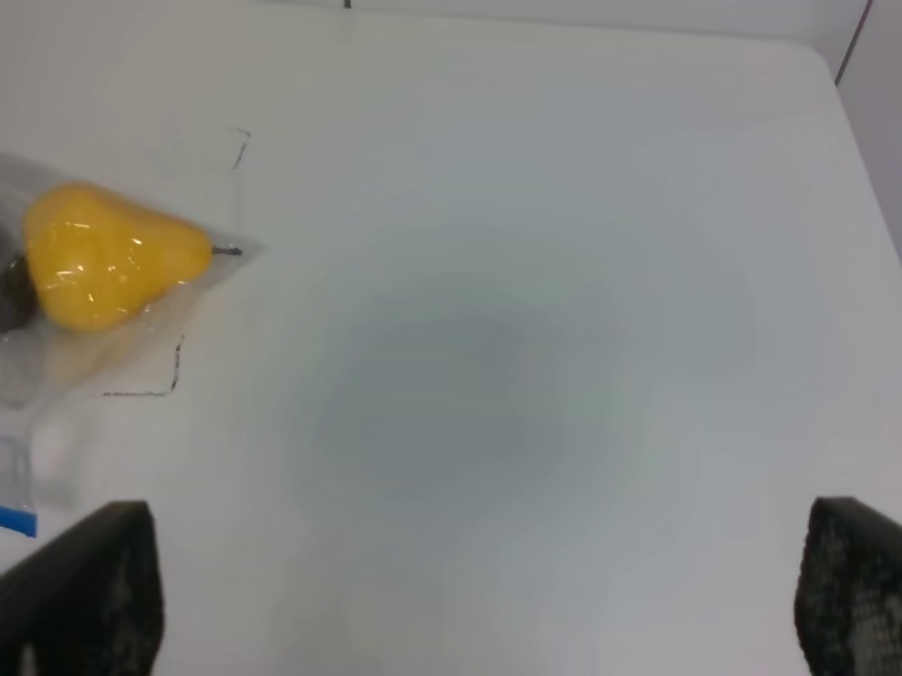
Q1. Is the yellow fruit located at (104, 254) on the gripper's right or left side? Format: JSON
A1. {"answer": "left"}

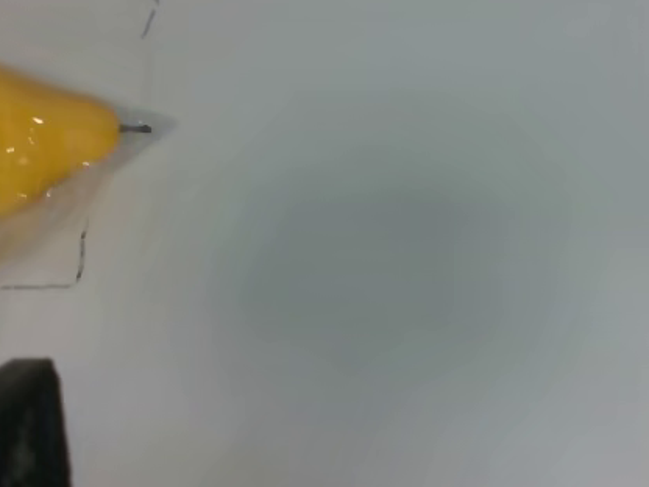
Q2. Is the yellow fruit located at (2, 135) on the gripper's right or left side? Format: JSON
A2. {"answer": "left"}

